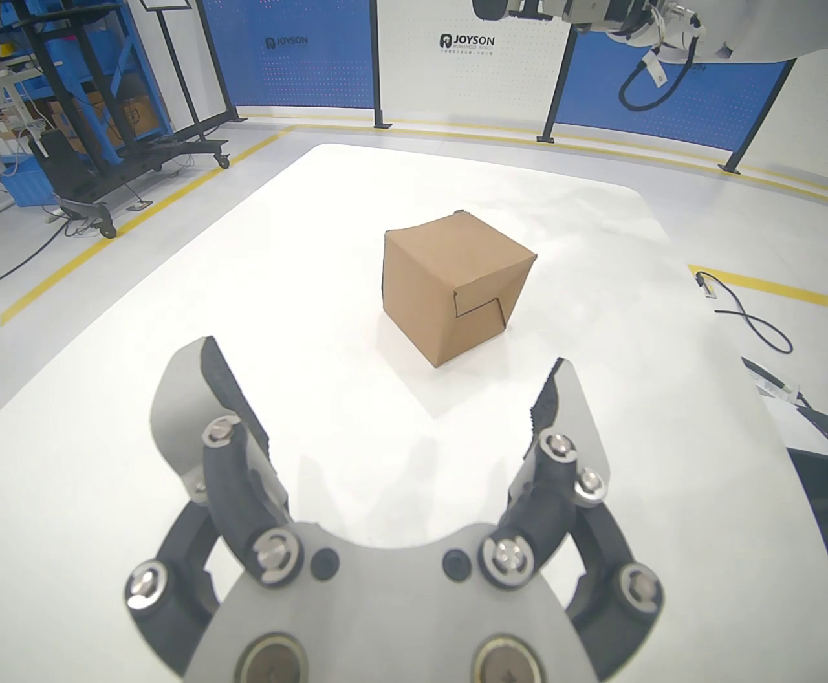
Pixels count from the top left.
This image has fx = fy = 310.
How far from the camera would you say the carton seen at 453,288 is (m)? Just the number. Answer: 0.200
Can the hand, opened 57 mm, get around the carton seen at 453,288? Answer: No.
